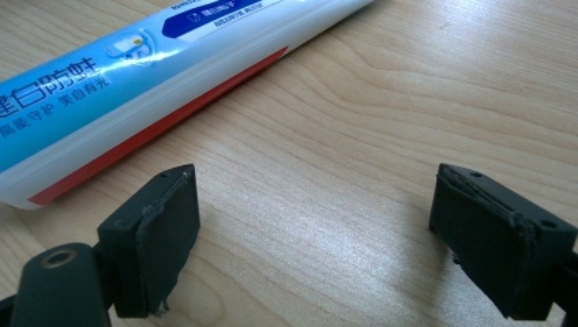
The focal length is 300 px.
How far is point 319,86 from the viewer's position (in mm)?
134

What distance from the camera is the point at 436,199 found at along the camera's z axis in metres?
0.085

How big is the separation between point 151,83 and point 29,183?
0.154 ft

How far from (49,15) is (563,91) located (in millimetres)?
259

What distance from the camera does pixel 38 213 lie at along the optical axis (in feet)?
0.353

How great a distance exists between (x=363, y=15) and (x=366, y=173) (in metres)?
0.094

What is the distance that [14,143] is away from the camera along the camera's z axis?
83 mm

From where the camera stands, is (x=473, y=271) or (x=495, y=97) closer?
(x=473, y=271)

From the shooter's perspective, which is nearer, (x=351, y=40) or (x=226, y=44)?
(x=226, y=44)

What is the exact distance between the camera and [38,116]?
0.085 metres

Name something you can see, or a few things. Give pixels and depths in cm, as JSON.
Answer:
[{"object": "toothpaste tube", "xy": [137, 75], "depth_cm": 9.8}]

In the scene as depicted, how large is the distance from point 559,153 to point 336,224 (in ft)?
0.310

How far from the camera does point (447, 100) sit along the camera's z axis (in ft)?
0.425

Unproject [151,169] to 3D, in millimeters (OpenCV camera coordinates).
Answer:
(-53, 3, 115)

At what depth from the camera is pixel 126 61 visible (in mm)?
97

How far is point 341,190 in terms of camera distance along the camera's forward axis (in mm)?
110

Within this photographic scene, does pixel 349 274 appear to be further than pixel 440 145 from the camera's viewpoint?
No

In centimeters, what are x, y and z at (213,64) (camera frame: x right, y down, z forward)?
(-2.8, -3.7, 11.1)
